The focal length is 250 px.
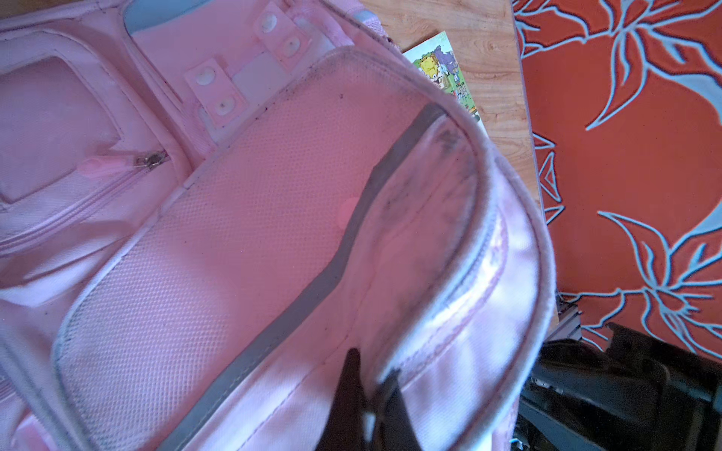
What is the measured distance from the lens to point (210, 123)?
179 mm

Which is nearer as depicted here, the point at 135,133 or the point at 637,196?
the point at 135,133

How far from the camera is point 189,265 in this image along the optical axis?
0.477 ft

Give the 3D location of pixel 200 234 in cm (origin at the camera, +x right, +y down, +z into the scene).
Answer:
(-9.9, 1.0, 15.0)

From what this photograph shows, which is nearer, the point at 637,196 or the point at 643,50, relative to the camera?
the point at 643,50

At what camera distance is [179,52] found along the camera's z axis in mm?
188

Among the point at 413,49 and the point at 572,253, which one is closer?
the point at 413,49

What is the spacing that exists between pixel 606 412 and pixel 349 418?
0.189 metres

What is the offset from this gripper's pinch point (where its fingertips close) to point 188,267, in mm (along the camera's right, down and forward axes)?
(-102, -24, 51)

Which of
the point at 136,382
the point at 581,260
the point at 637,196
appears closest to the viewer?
the point at 136,382

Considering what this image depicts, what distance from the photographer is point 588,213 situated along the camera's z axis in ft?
1.795

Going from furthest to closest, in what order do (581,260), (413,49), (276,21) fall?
(581,260) > (413,49) > (276,21)

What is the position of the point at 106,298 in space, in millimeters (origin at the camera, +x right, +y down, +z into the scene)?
(-142, 42, 139)

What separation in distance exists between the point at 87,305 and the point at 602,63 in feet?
2.485

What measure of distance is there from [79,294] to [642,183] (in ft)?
2.459

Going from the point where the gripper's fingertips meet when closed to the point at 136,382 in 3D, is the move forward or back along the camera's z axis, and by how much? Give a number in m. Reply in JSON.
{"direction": "forward", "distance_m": 0.035}

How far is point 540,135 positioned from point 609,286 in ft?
1.123

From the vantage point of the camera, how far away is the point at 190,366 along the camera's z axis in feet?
0.431

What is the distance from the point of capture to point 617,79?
46.5 centimetres

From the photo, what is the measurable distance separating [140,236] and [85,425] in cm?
8.9

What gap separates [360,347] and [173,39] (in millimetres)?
241

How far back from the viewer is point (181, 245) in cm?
14.9

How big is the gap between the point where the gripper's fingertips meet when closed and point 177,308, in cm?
11.2

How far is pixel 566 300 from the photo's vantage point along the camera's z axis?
2.026ft

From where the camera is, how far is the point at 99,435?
0.124 meters

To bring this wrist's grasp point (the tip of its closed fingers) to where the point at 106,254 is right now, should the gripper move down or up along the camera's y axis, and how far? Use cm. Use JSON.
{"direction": "up", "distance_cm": 3.0}

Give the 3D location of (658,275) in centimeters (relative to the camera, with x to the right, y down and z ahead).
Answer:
(54.6, 10.4, 47.3)
